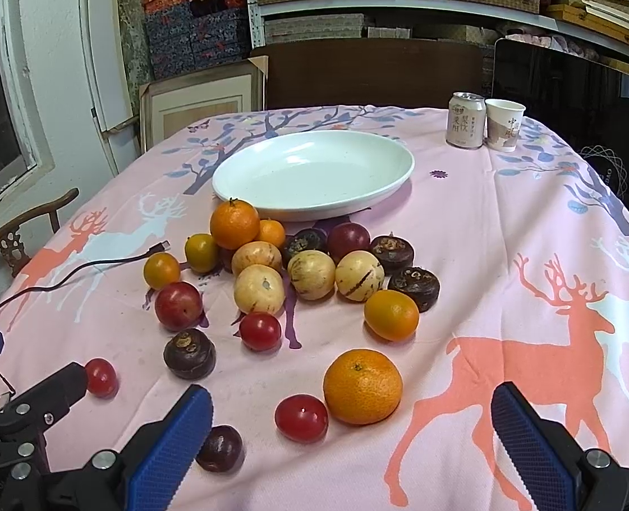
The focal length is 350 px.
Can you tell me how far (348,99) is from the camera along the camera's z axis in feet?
4.065

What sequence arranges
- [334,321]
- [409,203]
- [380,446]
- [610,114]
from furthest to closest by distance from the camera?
[610,114] → [409,203] → [334,321] → [380,446]

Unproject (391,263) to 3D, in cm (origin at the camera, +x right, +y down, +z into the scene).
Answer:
(6.6, 0.6, 29.5)

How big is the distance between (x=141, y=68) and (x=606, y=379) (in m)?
1.940

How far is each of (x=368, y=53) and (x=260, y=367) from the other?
4.097 feet

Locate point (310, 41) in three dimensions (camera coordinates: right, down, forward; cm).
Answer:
(-4.0, -83.4, 116.2)

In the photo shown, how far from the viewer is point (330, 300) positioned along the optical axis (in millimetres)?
287

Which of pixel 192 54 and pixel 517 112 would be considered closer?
pixel 517 112

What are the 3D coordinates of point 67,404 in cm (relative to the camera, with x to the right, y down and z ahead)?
(-11.4, 6.2, 11.5)

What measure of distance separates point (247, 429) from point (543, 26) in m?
1.488

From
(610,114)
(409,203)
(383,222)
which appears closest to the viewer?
(383,222)

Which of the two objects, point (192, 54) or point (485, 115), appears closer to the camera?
point (485, 115)

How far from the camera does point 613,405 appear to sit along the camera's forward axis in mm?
161

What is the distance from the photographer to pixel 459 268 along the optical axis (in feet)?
0.978

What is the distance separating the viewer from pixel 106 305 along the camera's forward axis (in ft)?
1.020

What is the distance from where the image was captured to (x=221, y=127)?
0.721m

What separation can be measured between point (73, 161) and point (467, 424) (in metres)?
1.588

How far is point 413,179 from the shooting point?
447 mm

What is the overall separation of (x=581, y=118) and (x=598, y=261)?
1051mm

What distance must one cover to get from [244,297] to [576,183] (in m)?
0.475

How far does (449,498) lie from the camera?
145mm

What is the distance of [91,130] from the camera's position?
123.2 centimetres

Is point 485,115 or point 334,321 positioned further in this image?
point 485,115
